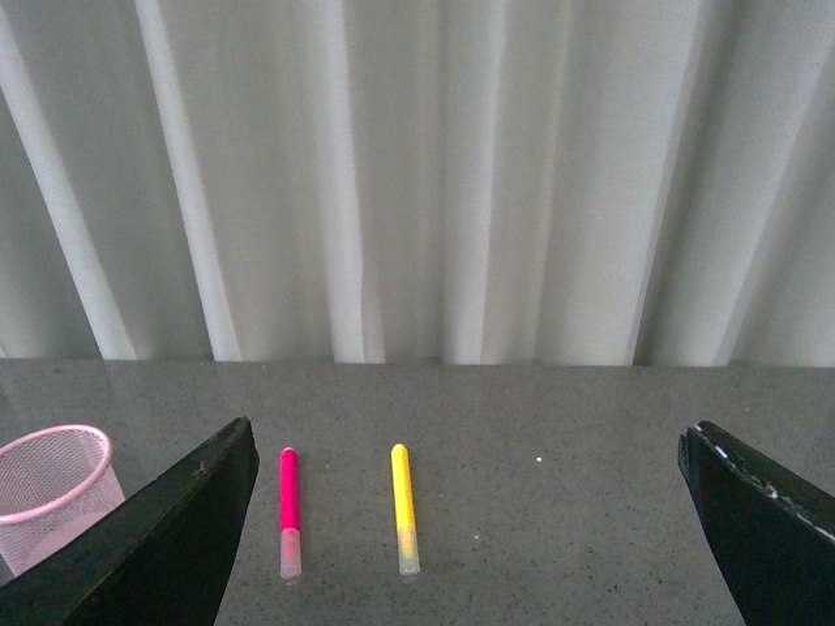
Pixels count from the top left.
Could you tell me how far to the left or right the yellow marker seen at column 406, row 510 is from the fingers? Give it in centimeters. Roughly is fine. Left 2 cm
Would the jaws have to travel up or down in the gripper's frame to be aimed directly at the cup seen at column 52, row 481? Down
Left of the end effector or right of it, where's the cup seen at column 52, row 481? Left
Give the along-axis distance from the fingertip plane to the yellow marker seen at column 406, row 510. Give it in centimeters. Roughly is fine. Around 22 cm
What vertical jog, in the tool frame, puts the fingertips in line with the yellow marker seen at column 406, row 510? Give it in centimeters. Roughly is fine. Down 29 cm
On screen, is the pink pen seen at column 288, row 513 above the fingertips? No
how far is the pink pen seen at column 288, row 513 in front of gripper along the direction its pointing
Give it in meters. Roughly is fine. Around 0.22 m
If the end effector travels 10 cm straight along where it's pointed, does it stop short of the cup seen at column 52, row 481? Yes
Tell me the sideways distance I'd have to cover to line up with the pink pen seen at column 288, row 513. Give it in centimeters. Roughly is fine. Left 12 cm
